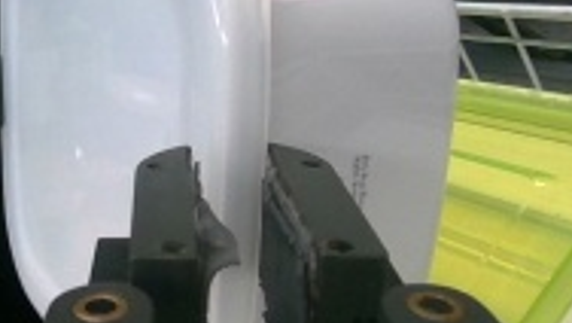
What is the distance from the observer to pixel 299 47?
125mm

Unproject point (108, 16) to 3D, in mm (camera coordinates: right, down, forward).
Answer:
(-41, -34, 149)

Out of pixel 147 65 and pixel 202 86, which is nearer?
pixel 202 86

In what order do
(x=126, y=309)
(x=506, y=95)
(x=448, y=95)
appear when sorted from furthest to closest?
(x=506, y=95), (x=448, y=95), (x=126, y=309)

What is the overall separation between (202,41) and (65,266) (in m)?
0.110

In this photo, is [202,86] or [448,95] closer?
[202,86]

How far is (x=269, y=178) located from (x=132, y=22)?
5.6 cm

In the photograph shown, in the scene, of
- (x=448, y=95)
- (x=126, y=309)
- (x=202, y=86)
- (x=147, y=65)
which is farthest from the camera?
(x=448, y=95)

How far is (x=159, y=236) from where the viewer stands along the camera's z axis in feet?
0.259

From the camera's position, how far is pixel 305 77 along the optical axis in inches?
5.10

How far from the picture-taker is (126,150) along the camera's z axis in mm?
156

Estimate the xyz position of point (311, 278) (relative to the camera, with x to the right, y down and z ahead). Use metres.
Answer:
(0.003, 0.014, 0.078)

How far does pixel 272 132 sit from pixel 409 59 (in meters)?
0.045

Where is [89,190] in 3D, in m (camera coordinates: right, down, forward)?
(-0.053, 0.008, 0.173)

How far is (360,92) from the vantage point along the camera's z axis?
14.6cm

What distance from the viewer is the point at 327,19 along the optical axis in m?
0.131

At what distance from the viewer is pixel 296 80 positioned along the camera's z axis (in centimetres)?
12.8

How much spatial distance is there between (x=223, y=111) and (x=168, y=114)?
28 millimetres

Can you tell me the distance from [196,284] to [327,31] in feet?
0.232

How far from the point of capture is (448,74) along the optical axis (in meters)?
0.170

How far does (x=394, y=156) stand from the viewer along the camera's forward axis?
0.162m

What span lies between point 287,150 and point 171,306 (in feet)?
0.131

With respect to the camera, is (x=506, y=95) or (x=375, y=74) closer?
(x=375, y=74)
